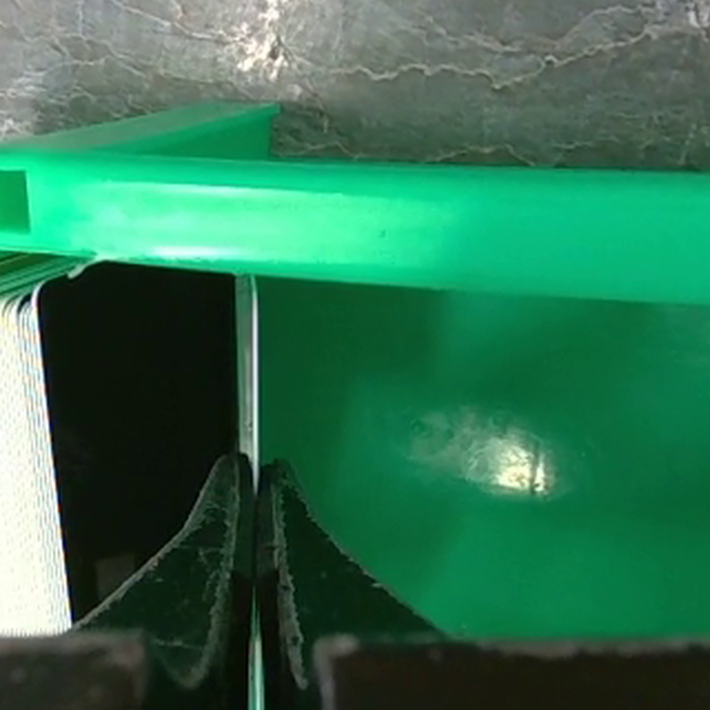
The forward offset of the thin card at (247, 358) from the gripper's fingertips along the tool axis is 31 millimetres.
